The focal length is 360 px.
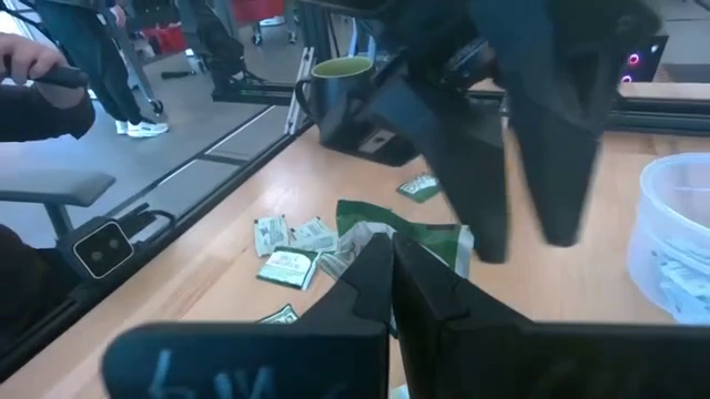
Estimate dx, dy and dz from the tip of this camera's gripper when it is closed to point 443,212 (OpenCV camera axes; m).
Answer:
(0.083, -0.004, 0.269)

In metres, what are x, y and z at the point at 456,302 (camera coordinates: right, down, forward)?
(0.019, 0.019, 0.067)

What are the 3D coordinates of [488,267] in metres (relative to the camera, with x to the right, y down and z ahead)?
(0.116, 0.060, 0.311)

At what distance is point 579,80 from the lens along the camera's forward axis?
4.47 inches

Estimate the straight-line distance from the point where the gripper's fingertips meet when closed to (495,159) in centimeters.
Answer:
7.4

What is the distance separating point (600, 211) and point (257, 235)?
0.346 metres

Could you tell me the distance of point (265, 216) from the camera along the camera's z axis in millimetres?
413

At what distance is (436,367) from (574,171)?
0.250 feet

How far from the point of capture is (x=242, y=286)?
0.327 meters

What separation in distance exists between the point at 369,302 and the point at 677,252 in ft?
0.852

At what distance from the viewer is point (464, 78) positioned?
16.0 cm

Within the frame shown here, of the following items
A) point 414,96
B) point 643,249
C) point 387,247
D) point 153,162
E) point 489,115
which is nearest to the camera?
point 387,247

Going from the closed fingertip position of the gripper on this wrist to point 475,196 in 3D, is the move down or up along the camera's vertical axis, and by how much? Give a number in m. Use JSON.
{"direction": "up", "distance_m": 0.019}

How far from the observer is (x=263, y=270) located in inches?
13.25

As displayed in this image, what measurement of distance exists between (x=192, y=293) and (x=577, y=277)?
332mm

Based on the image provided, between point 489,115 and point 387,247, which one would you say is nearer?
point 387,247

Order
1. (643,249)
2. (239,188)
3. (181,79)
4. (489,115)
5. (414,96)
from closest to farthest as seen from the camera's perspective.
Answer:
1. (414,96)
2. (489,115)
3. (643,249)
4. (239,188)
5. (181,79)

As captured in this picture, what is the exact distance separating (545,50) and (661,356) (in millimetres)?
95

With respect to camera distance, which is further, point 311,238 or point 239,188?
point 239,188

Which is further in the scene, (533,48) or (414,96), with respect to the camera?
(414,96)

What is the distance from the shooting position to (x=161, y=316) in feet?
1.016

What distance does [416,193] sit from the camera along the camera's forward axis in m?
0.412

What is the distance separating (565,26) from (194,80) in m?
4.273

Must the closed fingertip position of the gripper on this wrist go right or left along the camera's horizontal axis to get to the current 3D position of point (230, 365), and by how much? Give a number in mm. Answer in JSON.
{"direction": "left", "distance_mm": 22}

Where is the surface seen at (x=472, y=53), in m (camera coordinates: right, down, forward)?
(0.048, -0.059, 0.147)

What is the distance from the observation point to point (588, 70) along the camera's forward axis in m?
0.115

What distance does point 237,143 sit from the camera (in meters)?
2.417
